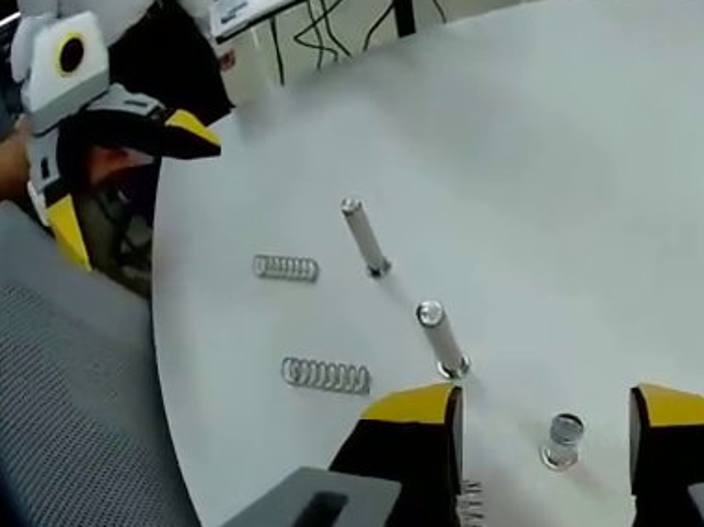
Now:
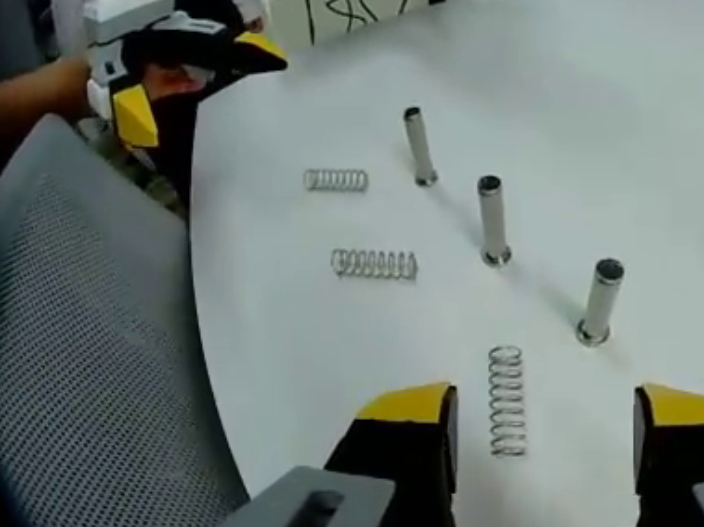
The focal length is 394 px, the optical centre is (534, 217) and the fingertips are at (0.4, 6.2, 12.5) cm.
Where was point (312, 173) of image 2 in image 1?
[262, 259]
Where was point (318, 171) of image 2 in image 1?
[268, 257]
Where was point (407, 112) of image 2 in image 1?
[348, 208]
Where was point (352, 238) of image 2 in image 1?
[303, 337]
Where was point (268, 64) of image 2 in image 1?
[200, 148]
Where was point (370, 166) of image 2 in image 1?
[321, 248]
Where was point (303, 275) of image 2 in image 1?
[259, 377]
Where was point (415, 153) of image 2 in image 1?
[361, 246]
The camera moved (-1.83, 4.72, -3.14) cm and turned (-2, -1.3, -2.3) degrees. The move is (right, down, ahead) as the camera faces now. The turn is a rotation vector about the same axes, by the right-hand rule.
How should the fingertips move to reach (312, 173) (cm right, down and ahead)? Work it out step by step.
Match in image 1: (262, 259)
Lens distortion: too large to triangulate
Depth ~ 26.9 cm
Right of the camera ~ -17.1 cm
Down from the camera ~ -3.4 cm
Offset = (right, down, depth) - fingertips = (-17.1, -3.4, 26.9) - (0.4, 6.2, 12.5) = (-17.5, -9.6, 14.4) cm
Between the fingers? no
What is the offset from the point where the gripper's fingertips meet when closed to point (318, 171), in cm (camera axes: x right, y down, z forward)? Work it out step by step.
Match in image 1: (268, 257)
Lens distortion: too large to triangulate
Depth ~ 27.2 cm
Right of the camera ~ -16.8 cm
Down from the camera ~ -3.6 cm
Offset = (right, down, depth) - fingertips = (-16.8, -3.6, 27.2) - (0.4, 6.2, 12.5) = (-17.2, -9.8, 14.7) cm
Between the fingers? no
